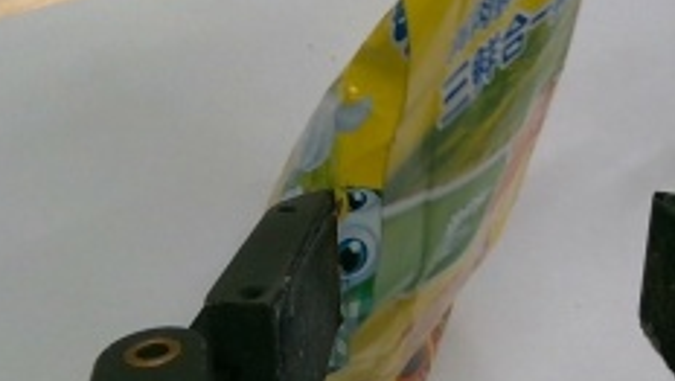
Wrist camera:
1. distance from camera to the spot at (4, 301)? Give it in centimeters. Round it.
Approx. 22 cm.
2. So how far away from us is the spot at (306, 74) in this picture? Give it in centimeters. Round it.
Approx. 30 cm.
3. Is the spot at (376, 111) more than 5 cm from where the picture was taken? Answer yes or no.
Yes.
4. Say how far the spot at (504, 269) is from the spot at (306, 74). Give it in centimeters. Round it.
Approx. 13 cm.
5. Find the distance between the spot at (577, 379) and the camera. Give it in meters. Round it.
Approx. 0.24 m.
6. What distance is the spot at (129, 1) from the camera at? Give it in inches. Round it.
Approx. 12 in.
